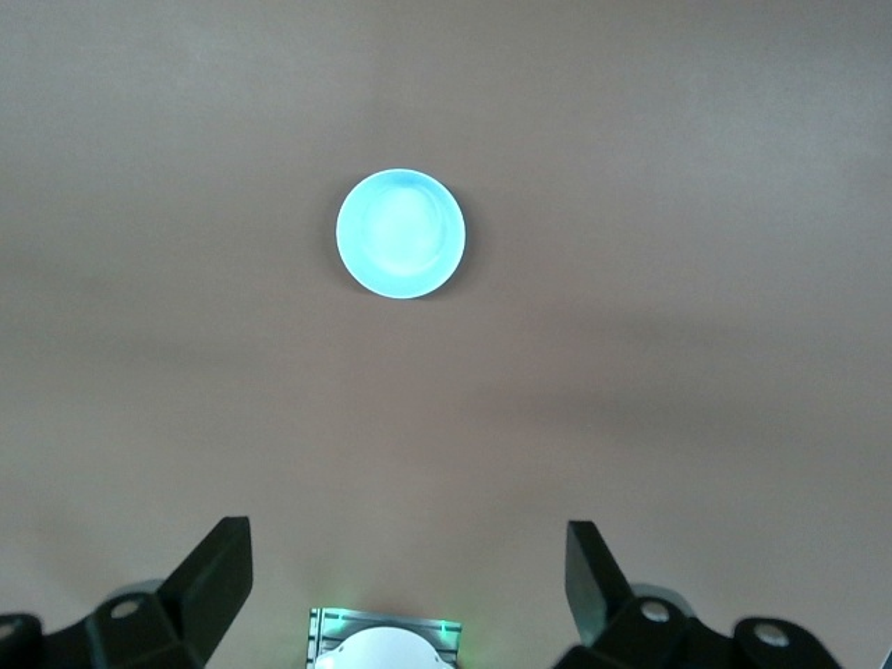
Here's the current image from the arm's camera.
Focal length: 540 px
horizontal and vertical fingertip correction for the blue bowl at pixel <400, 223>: Left by 3.4 centimeters, then up by 12.8 centimeters.
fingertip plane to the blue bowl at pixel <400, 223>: 39.2 centimeters.
